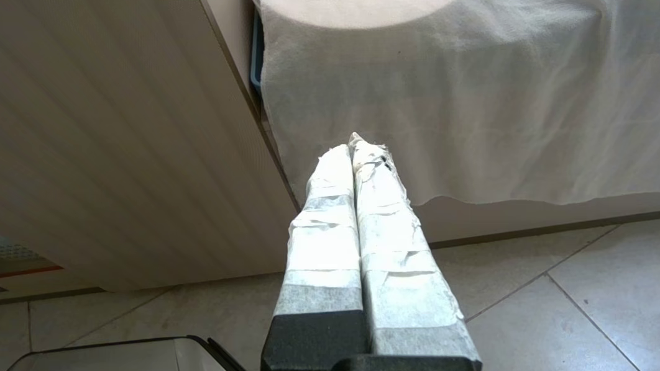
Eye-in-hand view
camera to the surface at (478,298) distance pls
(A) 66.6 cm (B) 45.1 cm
(A) 66.6 cm
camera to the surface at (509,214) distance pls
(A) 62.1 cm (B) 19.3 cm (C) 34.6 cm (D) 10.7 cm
(A) 62.1 cm
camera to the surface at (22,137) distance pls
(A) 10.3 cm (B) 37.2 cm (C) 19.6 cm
(B) 37.2 cm
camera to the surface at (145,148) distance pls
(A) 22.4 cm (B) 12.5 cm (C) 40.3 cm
(C) 40.3 cm
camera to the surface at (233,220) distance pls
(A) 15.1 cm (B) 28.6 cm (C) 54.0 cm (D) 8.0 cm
(C) 54.0 cm
